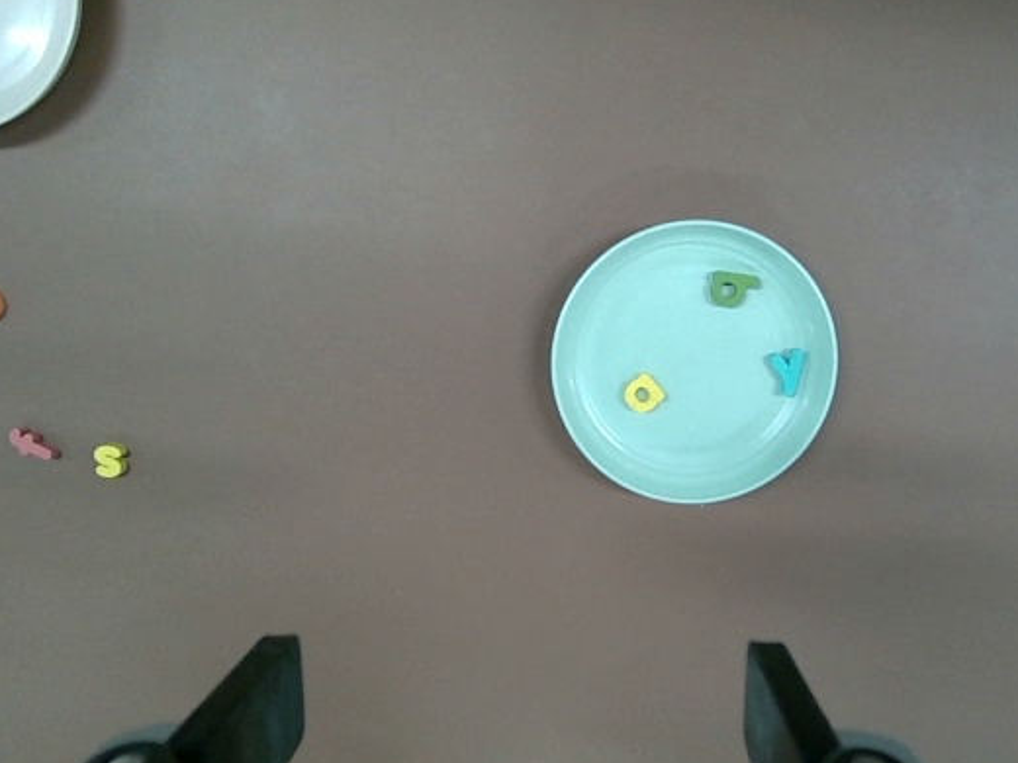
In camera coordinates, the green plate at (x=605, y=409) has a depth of 55.0 centimetres.
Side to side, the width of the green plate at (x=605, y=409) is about 20.1 centimetres.
